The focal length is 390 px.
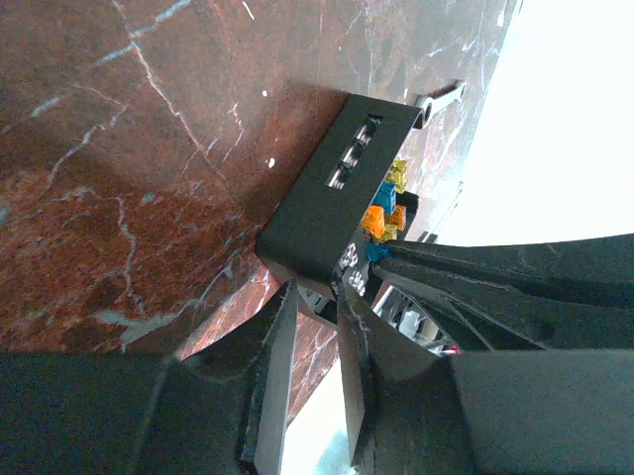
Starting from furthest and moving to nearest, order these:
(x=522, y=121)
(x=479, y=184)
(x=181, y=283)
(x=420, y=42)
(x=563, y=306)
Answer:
(x=479, y=184), (x=522, y=121), (x=420, y=42), (x=563, y=306), (x=181, y=283)

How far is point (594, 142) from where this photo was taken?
555 millimetres

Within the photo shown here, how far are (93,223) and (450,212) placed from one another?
0.665m

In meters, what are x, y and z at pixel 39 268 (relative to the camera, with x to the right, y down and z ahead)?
(-0.055, 0.006, 0.075)

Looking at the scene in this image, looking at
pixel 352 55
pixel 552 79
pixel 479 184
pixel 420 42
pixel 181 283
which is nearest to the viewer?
pixel 181 283

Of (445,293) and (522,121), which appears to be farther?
(522,121)

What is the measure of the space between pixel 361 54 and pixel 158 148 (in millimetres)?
110

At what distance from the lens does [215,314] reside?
0.138 meters

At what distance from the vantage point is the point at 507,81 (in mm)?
573

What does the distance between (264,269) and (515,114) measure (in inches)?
22.87

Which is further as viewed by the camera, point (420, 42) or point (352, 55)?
point (420, 42)

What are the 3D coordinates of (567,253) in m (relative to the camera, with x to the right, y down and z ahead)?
(0.095, 0.006, 0.146)

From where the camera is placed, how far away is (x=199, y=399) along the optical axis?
4.6 centimetres

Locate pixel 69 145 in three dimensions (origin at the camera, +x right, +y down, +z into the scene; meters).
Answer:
(-0.047, -0.017, 0.072)

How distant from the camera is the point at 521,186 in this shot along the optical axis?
648 mm

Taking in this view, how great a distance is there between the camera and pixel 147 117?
8.5 centimetres

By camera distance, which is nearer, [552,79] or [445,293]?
[445,293]

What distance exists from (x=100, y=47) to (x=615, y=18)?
0.629 metres

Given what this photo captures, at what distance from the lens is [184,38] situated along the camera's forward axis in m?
0.086

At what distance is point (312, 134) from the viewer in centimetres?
15.3

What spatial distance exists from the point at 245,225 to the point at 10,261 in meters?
0.072

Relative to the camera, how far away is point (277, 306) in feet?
0.378
